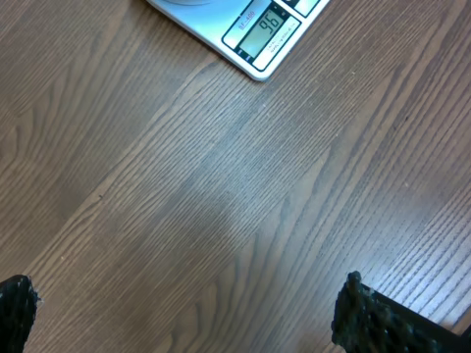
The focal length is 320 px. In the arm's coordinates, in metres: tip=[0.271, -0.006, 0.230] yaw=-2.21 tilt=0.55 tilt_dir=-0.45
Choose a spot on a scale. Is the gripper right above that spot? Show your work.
Scale: pixel (252, 29)
Going straight down, the gripper lands at: (214, 229)
Error right in the picture ≈ 0.040 m
Error up in the picture ≈ 0.207 m
Picture right, in the arm's axes = (cos(yaw), sin(yaw)) = (cos(-2.21), sin(-2.21)) = (-0.597, -0.803)
Picture up, in the arm's axes = (-sin(yaw), cos(yaw)) = (0.803, -0.597)
Move = error right · picture right + error up · picture up = 0.040 · (-0.597, -0.803) + 0.207 · (0.803, -0.597) = (0.142, -0.156) m
Target = tip + move = (0.271, -0.006) + (0.142, -0.156) = (0.413, -0.162) m
Distance to move = √(0.142² + (-0.156)²) = 0.211 m
Lined up (within 0.02 m)? 0.211 ≥ 0.02, so no
